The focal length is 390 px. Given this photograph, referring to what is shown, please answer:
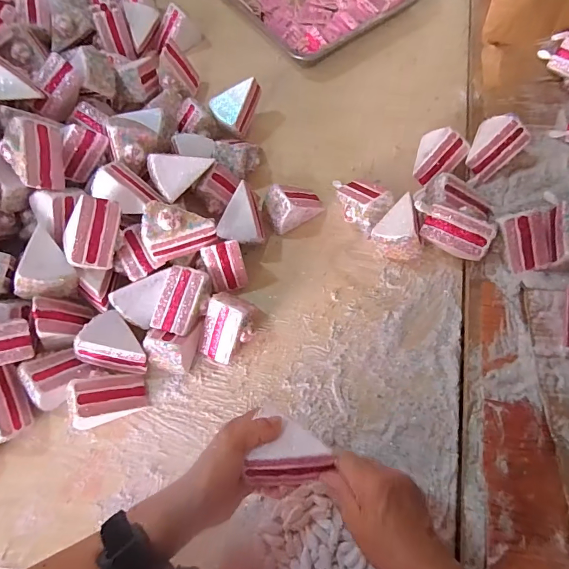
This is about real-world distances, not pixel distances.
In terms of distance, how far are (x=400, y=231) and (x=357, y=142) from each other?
25.3cm

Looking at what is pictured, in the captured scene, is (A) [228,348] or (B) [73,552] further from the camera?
(A) [228,348]

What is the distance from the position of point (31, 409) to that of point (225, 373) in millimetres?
264

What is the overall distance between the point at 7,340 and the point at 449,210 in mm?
603

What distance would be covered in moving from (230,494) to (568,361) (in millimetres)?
471

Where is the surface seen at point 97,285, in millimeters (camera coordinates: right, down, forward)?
(-254, 1, 527)

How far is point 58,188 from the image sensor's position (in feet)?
1.793

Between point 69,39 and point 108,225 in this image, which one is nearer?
point 108,225

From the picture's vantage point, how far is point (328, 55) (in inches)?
30.33

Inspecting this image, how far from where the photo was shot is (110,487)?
1.670 feet

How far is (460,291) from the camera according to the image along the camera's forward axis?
1.905ft

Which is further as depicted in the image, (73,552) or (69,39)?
(69,39)

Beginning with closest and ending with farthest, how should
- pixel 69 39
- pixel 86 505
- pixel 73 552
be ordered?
pixel 73 552
pixel 86 505
pixel 69 39

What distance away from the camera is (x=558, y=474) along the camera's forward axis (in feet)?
1.536

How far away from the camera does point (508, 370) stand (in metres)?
0.518

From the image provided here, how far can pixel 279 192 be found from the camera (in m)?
0.583

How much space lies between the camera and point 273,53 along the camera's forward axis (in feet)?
2.614

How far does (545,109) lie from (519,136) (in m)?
0.172

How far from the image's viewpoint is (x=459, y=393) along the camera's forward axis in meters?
0.523

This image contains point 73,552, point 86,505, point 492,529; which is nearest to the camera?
point 73,552

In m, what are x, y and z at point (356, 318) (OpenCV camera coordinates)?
(0.106, 0.050, 0.570)

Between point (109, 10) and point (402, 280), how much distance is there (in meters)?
0.743

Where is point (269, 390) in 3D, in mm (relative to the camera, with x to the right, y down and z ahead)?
(-21, 147, 537)
